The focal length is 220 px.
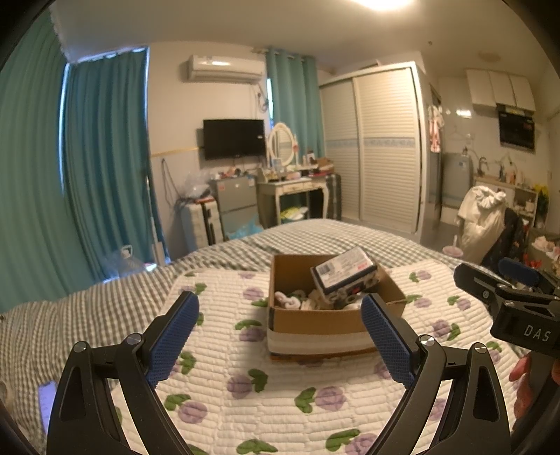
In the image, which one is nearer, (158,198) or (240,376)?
(240,376)

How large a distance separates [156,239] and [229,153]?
3.826 ft

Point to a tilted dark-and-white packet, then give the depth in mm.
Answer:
(345, 271), 388 mm

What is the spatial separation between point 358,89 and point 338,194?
1.434m

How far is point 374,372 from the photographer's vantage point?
0.272 meters

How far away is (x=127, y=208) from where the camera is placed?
175.0 cm

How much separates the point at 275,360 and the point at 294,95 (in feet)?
9.620

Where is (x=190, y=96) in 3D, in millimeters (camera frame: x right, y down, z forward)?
(-901, -1446, 1785)

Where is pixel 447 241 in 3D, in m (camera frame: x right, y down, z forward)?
(2.119, 0.074, 2.071)

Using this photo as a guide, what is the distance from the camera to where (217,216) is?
1.879m

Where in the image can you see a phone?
[47,399]

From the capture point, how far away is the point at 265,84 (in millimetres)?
2225

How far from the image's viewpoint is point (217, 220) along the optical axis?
1882 millimetres

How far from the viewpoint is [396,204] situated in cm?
223.5

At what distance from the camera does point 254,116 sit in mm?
2254

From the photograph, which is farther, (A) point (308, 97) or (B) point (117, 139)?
(A) point (308, 97)

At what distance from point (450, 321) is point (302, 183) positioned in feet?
7.139

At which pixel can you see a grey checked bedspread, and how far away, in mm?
(105, 305), 394 mm

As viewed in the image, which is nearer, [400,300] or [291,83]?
[400,300]

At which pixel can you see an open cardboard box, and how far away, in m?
[315,320], 0.274 m

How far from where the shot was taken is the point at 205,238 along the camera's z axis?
1854mm
